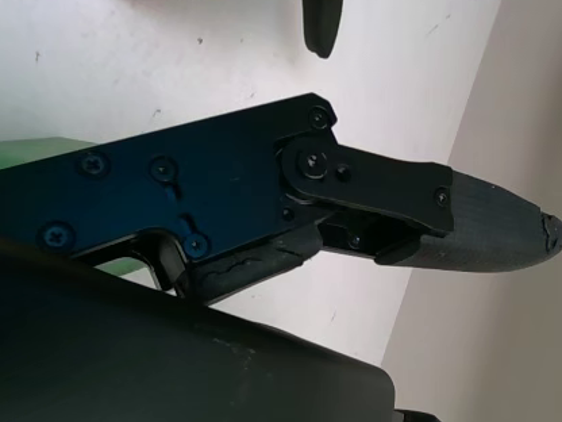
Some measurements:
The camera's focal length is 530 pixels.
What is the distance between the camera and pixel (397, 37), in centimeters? The depth is 51.8 cm.
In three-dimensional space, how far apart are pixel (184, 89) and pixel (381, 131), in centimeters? Roughly 28.1 cm.
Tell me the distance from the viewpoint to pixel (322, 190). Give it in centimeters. 8.9 cm or so.
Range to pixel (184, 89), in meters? It's 0.295 m away.
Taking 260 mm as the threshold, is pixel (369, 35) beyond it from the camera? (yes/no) yes
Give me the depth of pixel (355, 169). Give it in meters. Close to 0.093 m.
